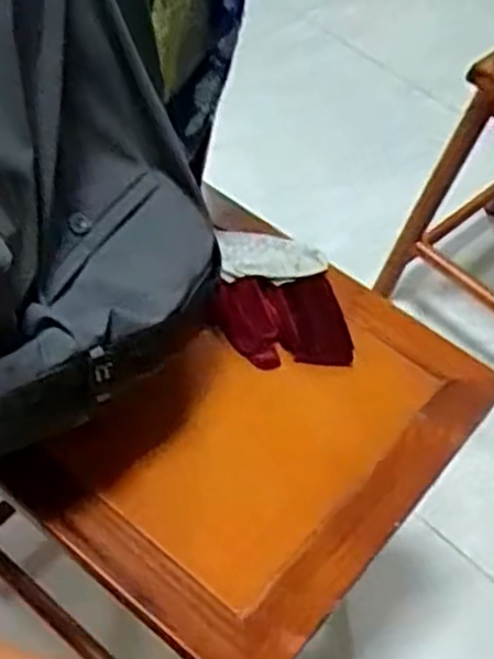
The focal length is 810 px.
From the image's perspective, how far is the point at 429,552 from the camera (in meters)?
1.09

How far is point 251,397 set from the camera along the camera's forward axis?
691 mm

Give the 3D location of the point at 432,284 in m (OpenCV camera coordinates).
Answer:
(0.297, -0.069, 1.402)

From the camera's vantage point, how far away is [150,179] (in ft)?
1.91

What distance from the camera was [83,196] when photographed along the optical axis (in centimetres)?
55.1

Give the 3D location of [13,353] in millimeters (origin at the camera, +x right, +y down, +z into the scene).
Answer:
(-142, 15, 478)

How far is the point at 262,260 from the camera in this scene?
776 mm

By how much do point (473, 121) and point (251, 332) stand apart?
0.54 m

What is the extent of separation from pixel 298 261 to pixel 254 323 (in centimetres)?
9.1

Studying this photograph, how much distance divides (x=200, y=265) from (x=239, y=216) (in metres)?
0.24

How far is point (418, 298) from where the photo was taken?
4.621 feet

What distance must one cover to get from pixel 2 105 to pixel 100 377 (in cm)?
17.8

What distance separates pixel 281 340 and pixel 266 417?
76 mm

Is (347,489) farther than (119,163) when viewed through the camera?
Yes

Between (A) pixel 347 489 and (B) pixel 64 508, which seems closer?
(B) pixel 64 508

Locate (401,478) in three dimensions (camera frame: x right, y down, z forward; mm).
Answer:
(120, 119, 659)

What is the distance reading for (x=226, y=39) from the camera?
0.62 meters

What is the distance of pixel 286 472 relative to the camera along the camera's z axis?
64.6 centimetres

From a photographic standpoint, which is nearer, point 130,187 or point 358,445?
point 130,187

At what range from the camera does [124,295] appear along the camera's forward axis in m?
0.54
